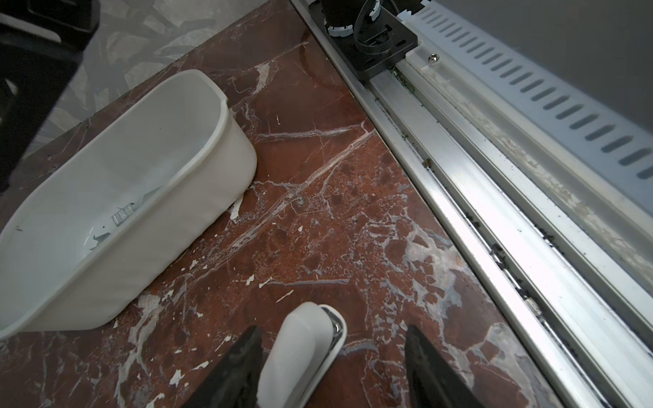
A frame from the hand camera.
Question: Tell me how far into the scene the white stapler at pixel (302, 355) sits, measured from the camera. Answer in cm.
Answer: 12.4cm

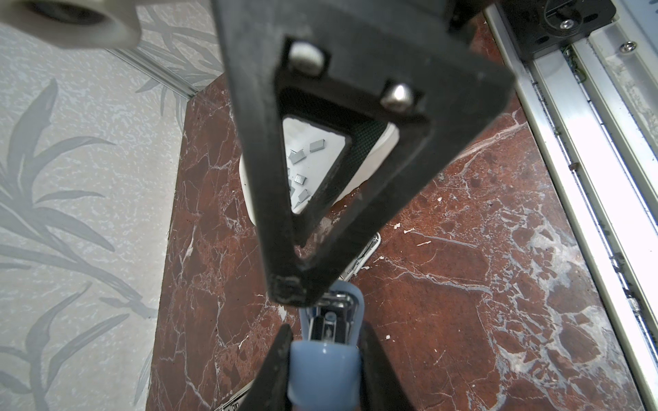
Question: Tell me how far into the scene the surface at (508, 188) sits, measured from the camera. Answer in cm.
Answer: 23.1cm

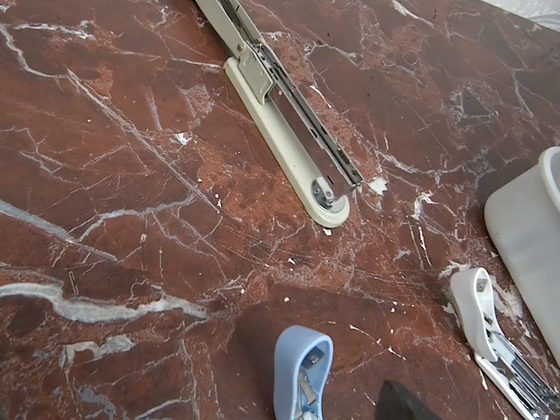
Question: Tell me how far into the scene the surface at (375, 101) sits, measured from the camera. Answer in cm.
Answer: 40.4cm

